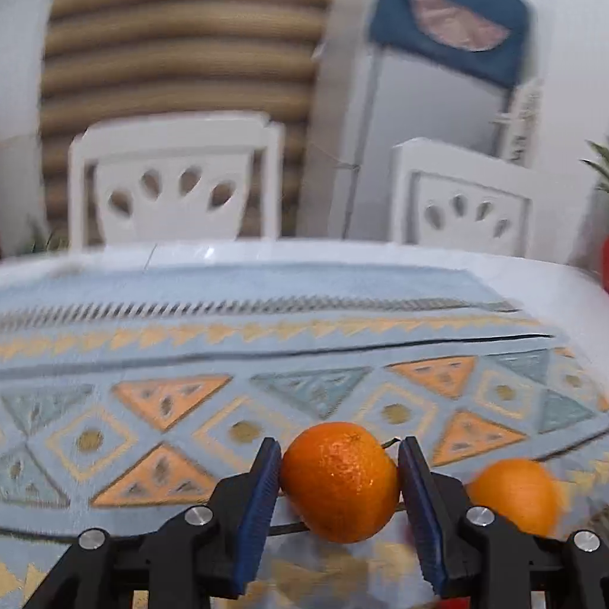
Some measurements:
> I'm about to grab the mandarin. How wide is it? Write numbers in words.
Four centimetres
